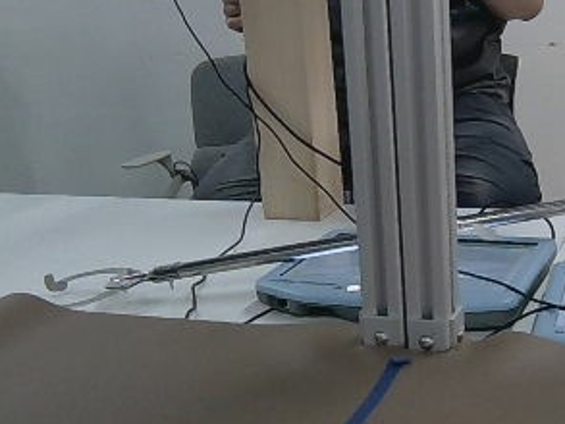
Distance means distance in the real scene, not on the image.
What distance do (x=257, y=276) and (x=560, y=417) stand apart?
0.624 metres

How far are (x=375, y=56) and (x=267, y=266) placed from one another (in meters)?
0.583

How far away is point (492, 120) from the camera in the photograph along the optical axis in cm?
153.2

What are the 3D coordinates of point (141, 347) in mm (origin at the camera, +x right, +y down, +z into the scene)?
(-101, 99, 668)

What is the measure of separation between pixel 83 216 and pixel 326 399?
986 mm

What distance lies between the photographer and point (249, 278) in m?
1.085

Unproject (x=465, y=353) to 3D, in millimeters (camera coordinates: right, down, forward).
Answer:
(122, 95, 583)

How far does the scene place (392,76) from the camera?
0.551 meters

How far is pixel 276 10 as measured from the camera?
1.268m

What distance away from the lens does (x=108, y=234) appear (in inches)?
53.16

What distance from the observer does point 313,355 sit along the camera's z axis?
2.019 feet

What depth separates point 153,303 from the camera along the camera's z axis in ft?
3.416

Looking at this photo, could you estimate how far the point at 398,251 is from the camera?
0.579 metres

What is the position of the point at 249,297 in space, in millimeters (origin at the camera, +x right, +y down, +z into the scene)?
(-36, 98, 1024)

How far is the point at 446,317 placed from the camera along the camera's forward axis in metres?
0.579

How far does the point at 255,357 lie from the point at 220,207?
2.721 ft

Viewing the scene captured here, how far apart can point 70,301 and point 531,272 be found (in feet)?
1.724
